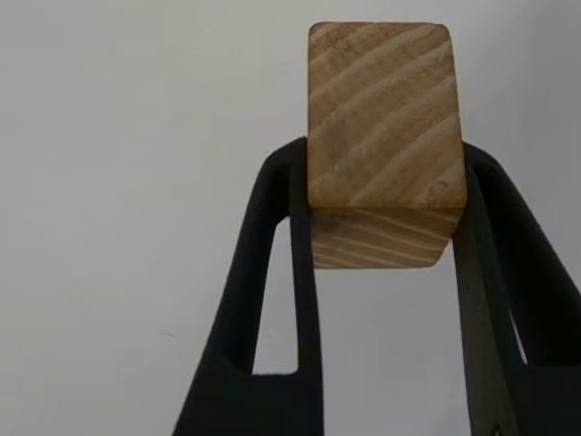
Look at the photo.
Operator: Depth check: which is nearer the camera, the surface at x=350, y=200 or the surface at x=79, y=236?
A. the surface at x=350, y=200 B. the surface at x=79, y=236
Robot: A
Operator: Estimate the real-world distance between the surface at x=224, y=50 and the surface at x=79, y=236.
A. 20.3 cm B. 12.3 cm C. 7.4 cm D. 33.7 cm
Robot: B
Operator: When you look at this photo, can you tell me which of the two, the surface at x=122, y=20 or the surface at x=361, y=80, is positioned farther away from the camera that took it?
A. the surface at x=361, y=80 B. the surface at x=122, y=20
Robot: B
Operator: Let me know the depth of the surface at x=220, y=271.
A. 89.4 cm B. 33.6 cm C. 54.8 cm
Robot: B
Operator: How much distance lies between the surface at x=122, y=20 and the surface at x=350, y=200, point to point?
A. 42.2 cm B. 23.1 cm
Robot: B
Operator: Let me check the distance from the surface at x=220, y=271 to the surface at x=361, y=80.
A. 11.7 cm B. 23.6 cm C. 47.3 cm
Robot: B
Operator: How far from the camera would you say the surface at x=224, y=50 is?
A. 61.3 cm B. 29.7 cm
Robot: B
Operator: Camera distance of the surface at x=334, y=58?
A. 5.6 cm B. 43.9 cm C. 11.2 cm D. 22.2 cm
Robot: C
